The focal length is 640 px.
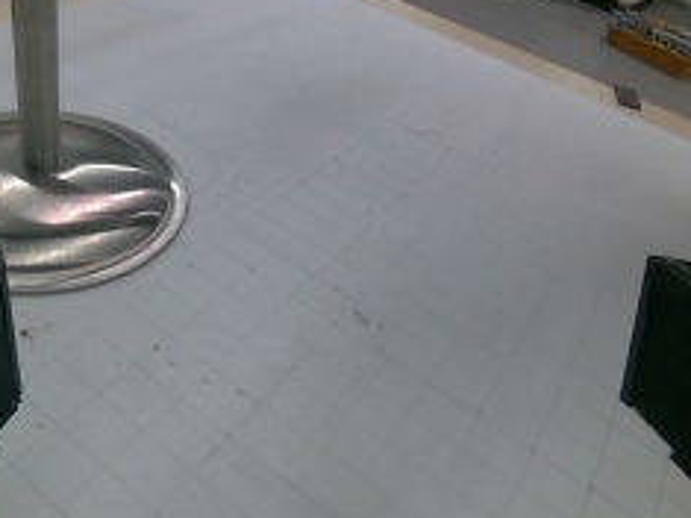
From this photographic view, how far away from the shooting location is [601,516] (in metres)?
0.258

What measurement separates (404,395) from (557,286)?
0.131 m

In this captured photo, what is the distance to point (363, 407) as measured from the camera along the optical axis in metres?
0.264

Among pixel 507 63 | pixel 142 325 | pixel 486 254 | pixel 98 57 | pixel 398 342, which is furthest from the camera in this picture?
pixel 507 63

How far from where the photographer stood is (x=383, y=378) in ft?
0.914

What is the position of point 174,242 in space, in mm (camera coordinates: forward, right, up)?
(306, -84, 8)

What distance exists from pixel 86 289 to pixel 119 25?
29.1 centimetres

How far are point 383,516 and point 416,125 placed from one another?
0.303m

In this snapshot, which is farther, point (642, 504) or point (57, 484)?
point (642, 504)

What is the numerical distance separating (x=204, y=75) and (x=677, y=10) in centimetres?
392.0

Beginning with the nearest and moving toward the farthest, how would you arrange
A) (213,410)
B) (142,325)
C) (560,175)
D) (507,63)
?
(213,410) < (142,325) < (560,175) < (507,63)

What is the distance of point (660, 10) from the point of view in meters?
3.595

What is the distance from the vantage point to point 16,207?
0.940 feet

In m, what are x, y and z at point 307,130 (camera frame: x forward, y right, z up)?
(0.421, -0.026, 0.084)

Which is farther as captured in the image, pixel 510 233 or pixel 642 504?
pixel 510 233

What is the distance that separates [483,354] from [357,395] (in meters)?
0.071

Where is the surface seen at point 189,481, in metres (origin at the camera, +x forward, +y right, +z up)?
(0.218, -0.055, -0.077)

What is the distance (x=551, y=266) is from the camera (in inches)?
14.82

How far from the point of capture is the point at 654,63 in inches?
112.27

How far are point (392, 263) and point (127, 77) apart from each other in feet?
0.739

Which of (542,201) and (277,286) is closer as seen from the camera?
(277,286)

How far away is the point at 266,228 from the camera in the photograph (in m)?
0.334

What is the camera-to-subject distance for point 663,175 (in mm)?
506
